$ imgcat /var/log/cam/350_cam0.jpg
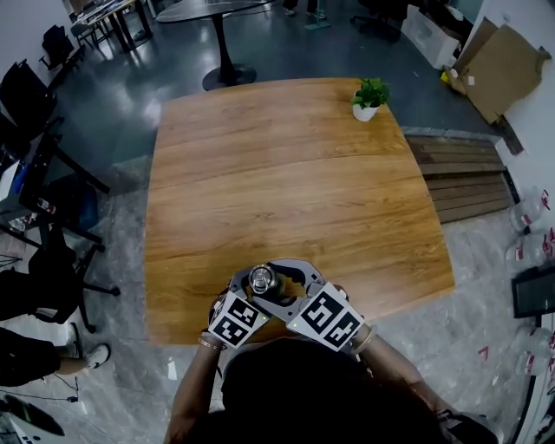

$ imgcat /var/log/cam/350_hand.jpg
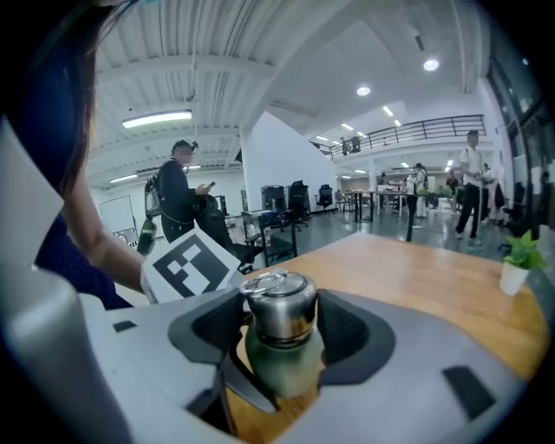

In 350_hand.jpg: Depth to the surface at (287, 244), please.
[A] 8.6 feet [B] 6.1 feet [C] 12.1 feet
[B]
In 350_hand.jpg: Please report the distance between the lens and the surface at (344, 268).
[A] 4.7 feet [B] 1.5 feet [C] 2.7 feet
[B]
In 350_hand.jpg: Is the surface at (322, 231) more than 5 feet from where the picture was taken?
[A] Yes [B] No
[A]
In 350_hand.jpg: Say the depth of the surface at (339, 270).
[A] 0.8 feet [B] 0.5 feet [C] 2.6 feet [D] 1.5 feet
[D]
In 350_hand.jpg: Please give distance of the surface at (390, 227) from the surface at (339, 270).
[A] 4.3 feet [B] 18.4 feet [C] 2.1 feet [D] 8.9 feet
[D]
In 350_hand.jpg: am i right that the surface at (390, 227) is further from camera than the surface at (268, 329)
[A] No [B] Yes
[B]
